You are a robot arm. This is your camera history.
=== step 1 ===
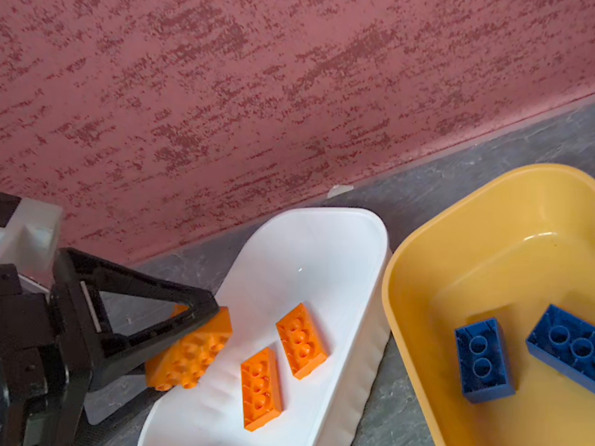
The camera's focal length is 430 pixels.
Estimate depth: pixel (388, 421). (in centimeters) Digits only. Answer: 30.7
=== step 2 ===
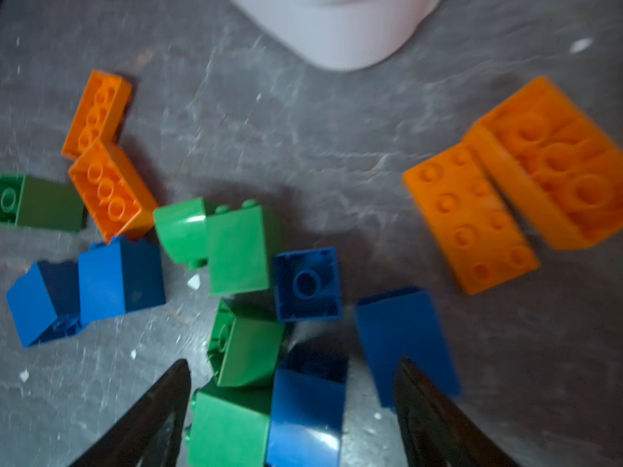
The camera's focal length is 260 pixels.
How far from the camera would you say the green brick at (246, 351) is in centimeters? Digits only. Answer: 12.9
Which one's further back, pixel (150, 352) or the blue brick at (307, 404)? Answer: pixel (150, 352)
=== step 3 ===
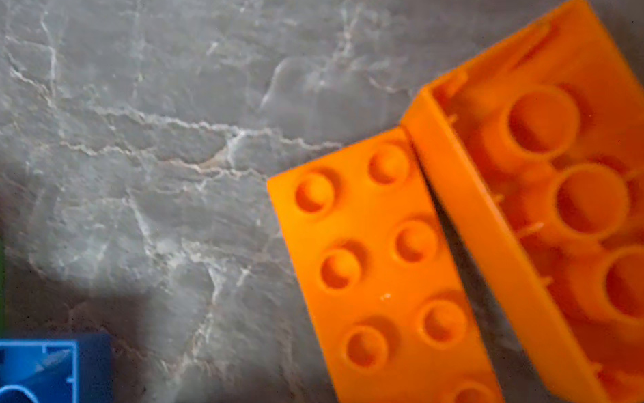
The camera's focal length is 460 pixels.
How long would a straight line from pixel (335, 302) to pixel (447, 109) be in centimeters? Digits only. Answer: 4.2
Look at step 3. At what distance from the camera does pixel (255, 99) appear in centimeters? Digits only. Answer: 11.9
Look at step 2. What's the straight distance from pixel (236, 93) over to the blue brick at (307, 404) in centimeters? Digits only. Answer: 17.6
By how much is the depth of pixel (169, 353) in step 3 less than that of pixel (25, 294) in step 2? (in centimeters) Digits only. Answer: 4.4
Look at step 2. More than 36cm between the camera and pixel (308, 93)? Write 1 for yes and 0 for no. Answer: 0
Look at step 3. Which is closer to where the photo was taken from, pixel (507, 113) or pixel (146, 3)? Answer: pixel (507, 113)
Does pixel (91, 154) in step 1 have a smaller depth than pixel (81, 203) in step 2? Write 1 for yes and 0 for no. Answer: 0
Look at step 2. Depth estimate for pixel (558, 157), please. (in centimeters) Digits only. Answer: 12.0
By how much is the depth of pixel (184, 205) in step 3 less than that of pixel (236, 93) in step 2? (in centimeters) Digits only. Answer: 6.0
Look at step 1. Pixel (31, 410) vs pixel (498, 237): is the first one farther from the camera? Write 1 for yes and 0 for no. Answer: 0
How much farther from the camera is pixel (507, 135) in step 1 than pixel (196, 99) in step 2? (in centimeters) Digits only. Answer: 22.9
